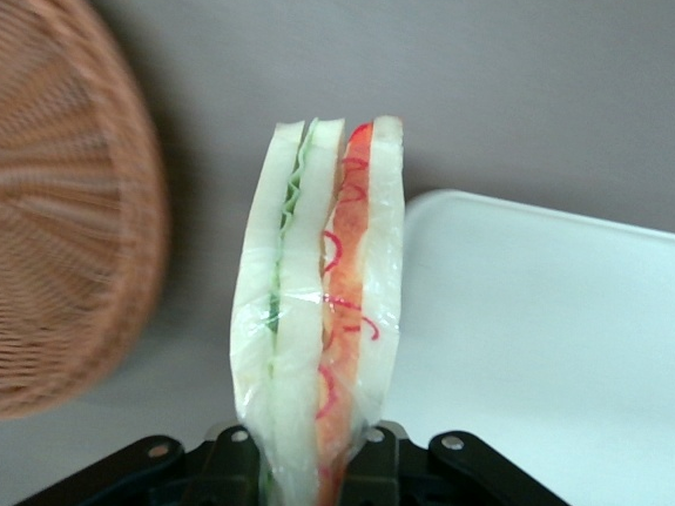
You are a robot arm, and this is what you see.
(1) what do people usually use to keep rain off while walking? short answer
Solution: an umbrella or raincoat
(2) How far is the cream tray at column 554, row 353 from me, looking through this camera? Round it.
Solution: Close to 29 cm.
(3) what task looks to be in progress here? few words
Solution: gripper picking up or moving a sandwich
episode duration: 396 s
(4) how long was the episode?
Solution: 396 s
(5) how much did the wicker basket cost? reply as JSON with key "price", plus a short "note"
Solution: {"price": null, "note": "can't tell from the photo"}
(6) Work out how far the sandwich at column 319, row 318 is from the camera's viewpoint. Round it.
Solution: Depth: 12 cm.
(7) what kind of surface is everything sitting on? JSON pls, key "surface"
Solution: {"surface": "plain grey surface"}
